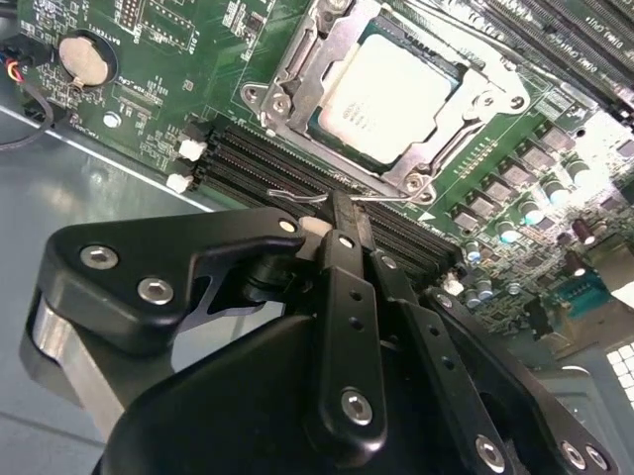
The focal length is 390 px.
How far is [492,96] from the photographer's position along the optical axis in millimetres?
154

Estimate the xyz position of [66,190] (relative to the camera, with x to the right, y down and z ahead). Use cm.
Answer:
(-10.9, -2.0, 17.1)

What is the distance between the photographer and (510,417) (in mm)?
90

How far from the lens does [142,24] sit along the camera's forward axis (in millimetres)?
156

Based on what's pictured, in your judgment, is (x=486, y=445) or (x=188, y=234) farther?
(x=188, y=234)

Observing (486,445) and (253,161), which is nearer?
(486,445)

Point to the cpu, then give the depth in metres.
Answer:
[389,92], 0.155 metres

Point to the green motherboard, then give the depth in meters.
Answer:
(187, 50), 0.161 meters

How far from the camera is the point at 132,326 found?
6.4 centimetres

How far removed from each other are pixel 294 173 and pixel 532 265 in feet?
0.46

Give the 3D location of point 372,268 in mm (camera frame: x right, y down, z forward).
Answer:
(18, 10, 120)

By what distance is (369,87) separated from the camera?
0.15m

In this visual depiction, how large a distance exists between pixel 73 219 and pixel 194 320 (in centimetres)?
10.3

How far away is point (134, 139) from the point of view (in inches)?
7.53

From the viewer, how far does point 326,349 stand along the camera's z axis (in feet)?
0.24

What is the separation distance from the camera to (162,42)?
0.16m

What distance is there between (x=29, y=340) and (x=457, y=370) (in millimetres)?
86

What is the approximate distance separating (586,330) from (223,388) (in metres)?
0.22

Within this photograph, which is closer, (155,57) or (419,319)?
(419,319)
